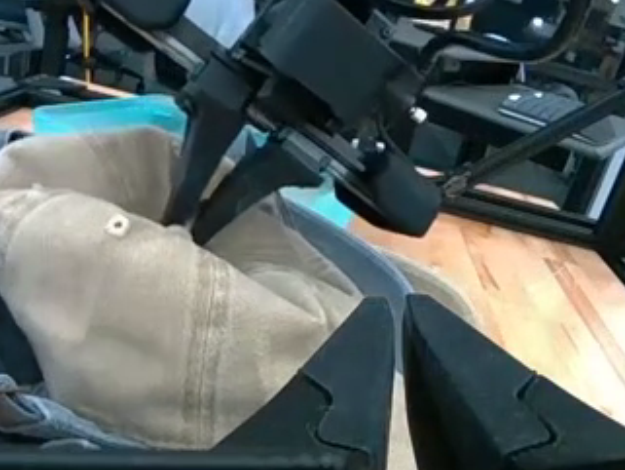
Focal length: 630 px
**Question:** how far is it the spot at pixel <505, 116> to the spot at pixel <592, 433>
Answer in centimeters. Roughly is fine.
**Answer:** 116

**Question:** Give the depth of the spot at pixel <592, 433> relative to the camera. Answer in centimeters. Roughly is fine.
**Answer:** 6

**Question:** Which lies at the greater depth: the spot at pixel <579, 367> or the spot at pixel <349, 168>?
**Answer:** spot at pixel <579, 367>

**Question:** camera to the spot at pixel <505, 116> distance pls
Answer in centimeters. Roughly is fine.
**Answer:** 114

**Question:** I want to know how far the spot at pixel <133, 170> is from the camera. Answer in centimeters. Roughly is fine.
**Answer:** 29

**Question:** Could you tell me how far apart the spot at pixel <193, 350> and the spot at pixel <133, 170> really are? Answer in centimeters. Roughly is fine.
**Answer:** 11

**Question:** From this vantage point, how far off is the spot at pixel <483, 398>? Answer in centimeters. Roughly is fine.
**Answer:** 7

